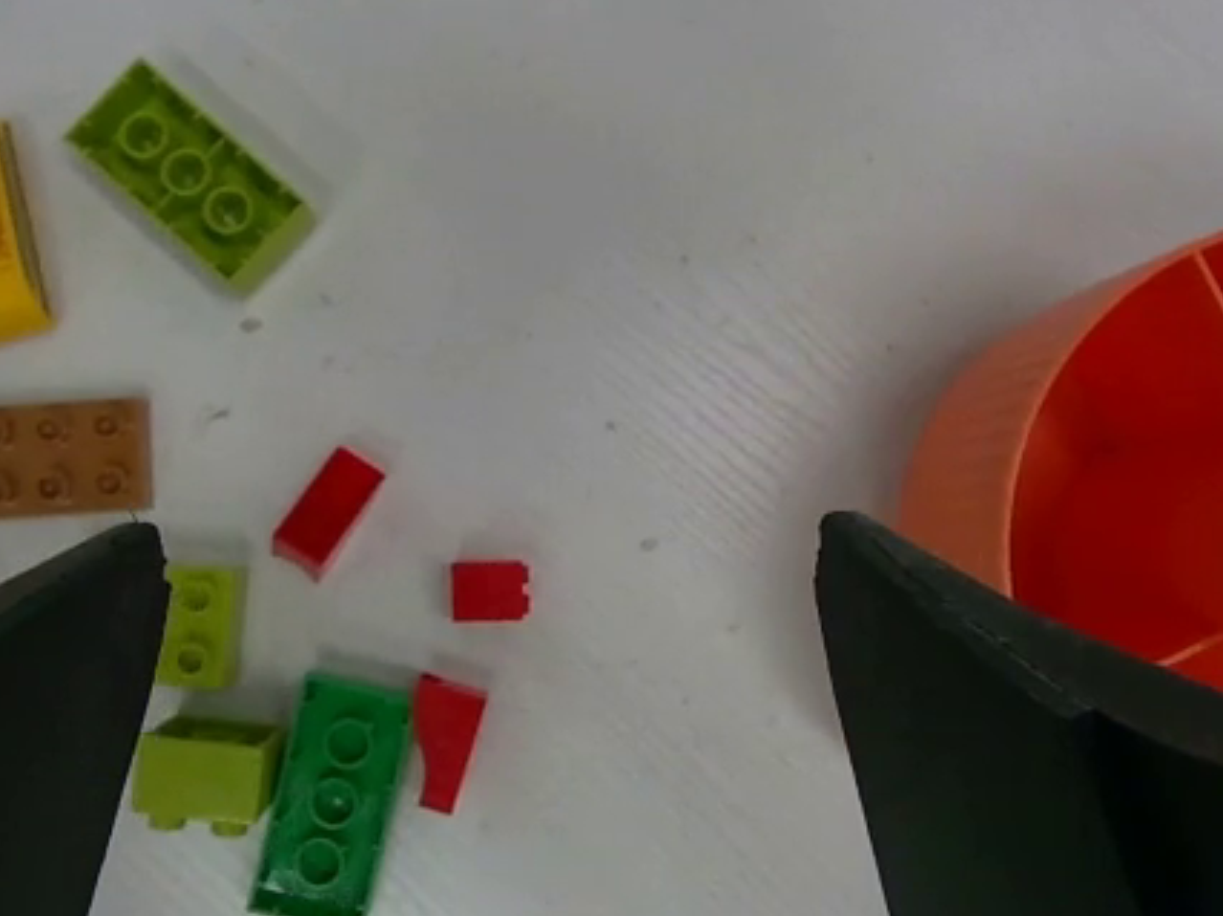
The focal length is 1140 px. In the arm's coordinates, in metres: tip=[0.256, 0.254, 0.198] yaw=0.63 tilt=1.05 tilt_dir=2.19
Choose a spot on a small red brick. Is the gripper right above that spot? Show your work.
Small red brick: pixel (331, 509)
Spot straight below the gripper: (496, 572)
Offset right in the image ≈ -0.045 m
Offset up in the image ≈ 0.017 m
Image right, in the arm's axes = (cos(yaw), sin(yaw)) = (cos(0.63), sin(0.63)) = (0.808, 0.589)
Image up, in the arm's axes = (-sin(yaw), cos(yaw)) = (-0.589, 0.808)
Move = offset right × image right + offset up × image up = -0.045 × (0.808, 0.589) + 0.017 × (-0.589, 0.808) = (-0.046, -0.013) m
New position = tip + move = (0.256, 0.254) + (-0.046, -0.013) = (0.210, 0.241) m
Distance to move = √((-0.046)² + (-0.013)²) = 0.048 m
Lined up (within 0.02 m)? 0.048 ≥ 0.02, so no
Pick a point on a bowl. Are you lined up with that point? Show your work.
Bowl: pixel (983, 460)
Spot straight below the gripper: (496, 572)
Offset right in the image ≈ 0.107 m
Offset up in the image ≈ 0.021 m
Image right, in the arm's axes = (cos(yaw), sin(yaw)) = (cos(0.63), sin(0.63)) = (0.808, 0.589)
Image up, in the arm's axes = (-sin(yaw), cos(yaw)) = (-0.589, 0.808)
Move = offset right × image right + offset up × image up = 0.107 × (0.808, 0.589) + 0.021 × (-0.589, 0.808) = (0.074, 0.080) m
New position = tip + move = (0.256, 0.254) + (0.074, 0.080) = (0.330, 0.334) m
Distance to move = √(0.074² + 0.080²) = 0.109 m
Lined up (within 0.02 m)? 0.109 ≥ 0.02, so no
